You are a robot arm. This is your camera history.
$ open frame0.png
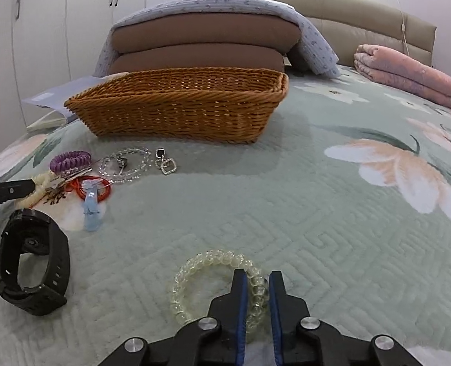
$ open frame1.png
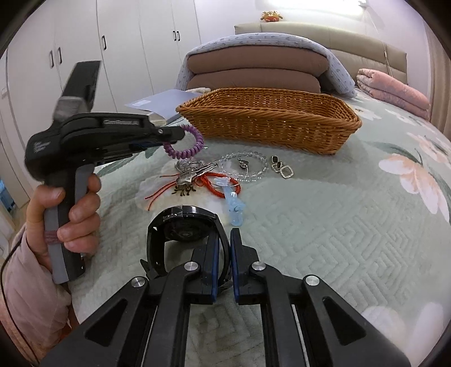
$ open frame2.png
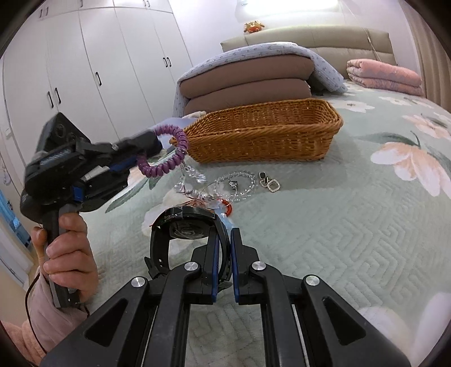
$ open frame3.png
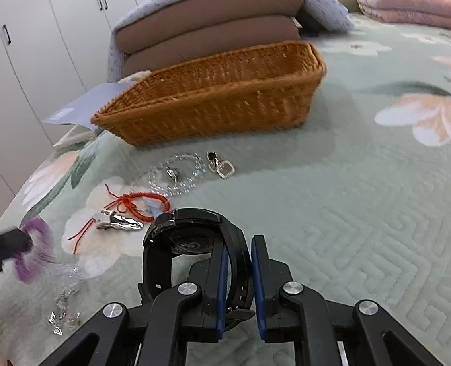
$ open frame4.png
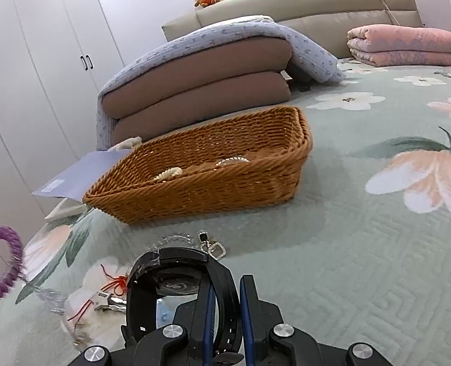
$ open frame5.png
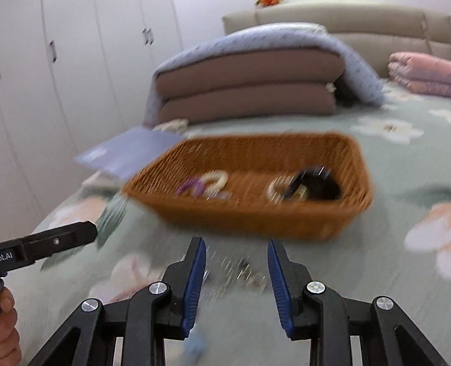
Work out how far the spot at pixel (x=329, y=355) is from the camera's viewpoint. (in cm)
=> about 4.5 cm
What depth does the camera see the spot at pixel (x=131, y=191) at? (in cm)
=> about 26.6 cm
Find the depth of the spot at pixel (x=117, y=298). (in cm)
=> about 20.6 cm
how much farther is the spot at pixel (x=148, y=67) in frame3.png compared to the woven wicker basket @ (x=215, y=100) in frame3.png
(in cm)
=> about 50.1 cm
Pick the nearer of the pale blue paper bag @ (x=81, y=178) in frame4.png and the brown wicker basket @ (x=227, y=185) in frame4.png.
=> the brown wicker basket
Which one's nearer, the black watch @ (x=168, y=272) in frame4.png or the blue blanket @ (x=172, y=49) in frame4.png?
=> the black watch
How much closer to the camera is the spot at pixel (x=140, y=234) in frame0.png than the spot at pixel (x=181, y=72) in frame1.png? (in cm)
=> 55.0 cm
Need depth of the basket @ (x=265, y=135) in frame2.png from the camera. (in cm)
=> about 22.0 cm
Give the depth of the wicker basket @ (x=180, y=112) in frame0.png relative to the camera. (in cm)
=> about 24.4 cm
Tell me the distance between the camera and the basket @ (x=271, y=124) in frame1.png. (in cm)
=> about 21.8 cm
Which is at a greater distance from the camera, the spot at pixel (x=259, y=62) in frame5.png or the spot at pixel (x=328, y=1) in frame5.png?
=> the spot at pixel (x=328, y=1) in frame5.png
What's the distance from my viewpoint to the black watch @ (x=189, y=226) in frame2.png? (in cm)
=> about 12.1 cm
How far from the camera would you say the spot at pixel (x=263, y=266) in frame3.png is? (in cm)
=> about 9.2 cm
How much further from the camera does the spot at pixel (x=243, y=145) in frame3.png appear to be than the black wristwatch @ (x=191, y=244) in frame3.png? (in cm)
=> about 11.3 cm
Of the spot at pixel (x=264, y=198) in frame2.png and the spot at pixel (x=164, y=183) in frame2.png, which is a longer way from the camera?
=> the spot at pixel (x=164, y=183) in frame2.png
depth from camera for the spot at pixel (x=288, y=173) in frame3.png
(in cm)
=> about 19.5 cm
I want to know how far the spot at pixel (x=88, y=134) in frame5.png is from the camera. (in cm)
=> about 116.6 cm
